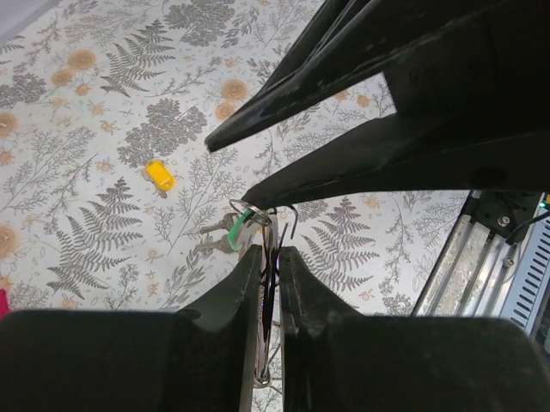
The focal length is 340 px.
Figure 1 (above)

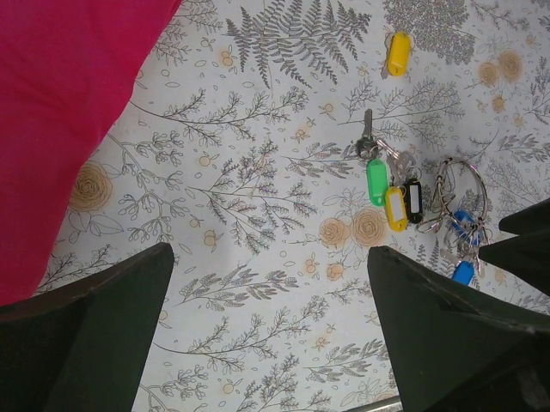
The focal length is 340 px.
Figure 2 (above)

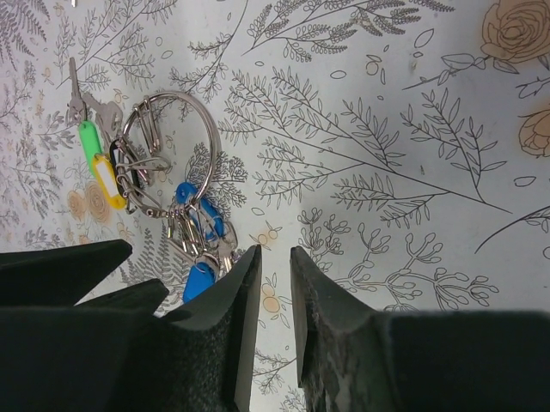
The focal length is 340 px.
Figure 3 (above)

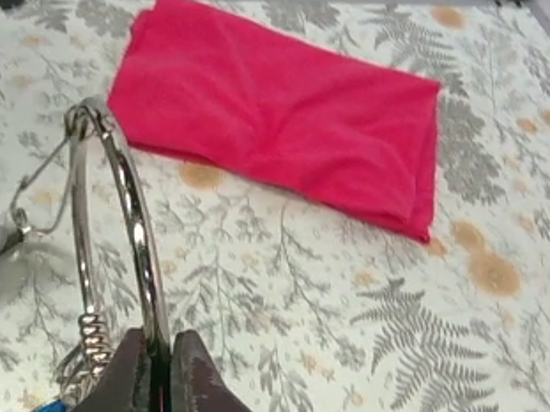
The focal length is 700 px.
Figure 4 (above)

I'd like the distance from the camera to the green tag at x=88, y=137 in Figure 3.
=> 0.283 m.
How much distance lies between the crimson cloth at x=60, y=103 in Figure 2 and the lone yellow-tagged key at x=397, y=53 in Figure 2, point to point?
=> 0.319 m.
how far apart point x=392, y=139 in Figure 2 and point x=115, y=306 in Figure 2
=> 0.326 m.
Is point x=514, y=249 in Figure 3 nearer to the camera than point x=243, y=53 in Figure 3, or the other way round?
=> Point x=514, y=249 in Figure 3.
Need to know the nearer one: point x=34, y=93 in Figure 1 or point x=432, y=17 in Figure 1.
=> Point x=432, y=17 in Figure 1.
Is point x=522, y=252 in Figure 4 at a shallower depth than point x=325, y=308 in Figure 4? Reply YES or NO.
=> NO.
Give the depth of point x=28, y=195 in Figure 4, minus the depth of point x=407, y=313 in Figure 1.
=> 0.133 m.
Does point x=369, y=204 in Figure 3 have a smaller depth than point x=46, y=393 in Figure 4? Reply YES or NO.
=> YES.
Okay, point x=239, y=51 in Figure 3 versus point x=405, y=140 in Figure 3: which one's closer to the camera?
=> Point x=405, y=140 in Figure 3.
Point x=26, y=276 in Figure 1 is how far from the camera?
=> 0.390 m.
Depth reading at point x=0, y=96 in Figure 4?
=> 0.595 m.
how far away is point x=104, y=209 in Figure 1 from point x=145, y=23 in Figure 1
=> 0.323 m.
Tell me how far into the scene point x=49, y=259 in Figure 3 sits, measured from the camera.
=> 0.171 m.
